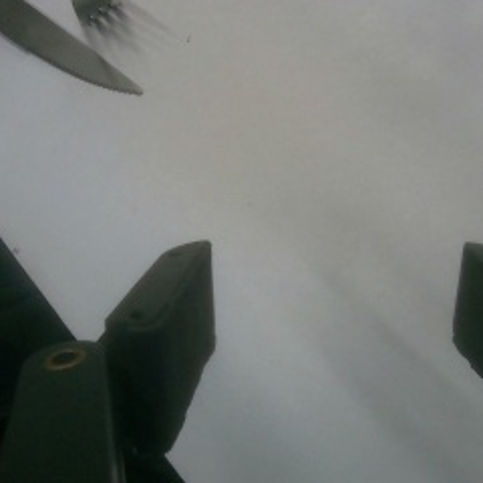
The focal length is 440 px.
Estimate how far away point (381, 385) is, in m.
0.15
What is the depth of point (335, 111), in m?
0.18
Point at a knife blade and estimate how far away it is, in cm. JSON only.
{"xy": [21, 23], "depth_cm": 22.5}
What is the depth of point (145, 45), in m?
0.21
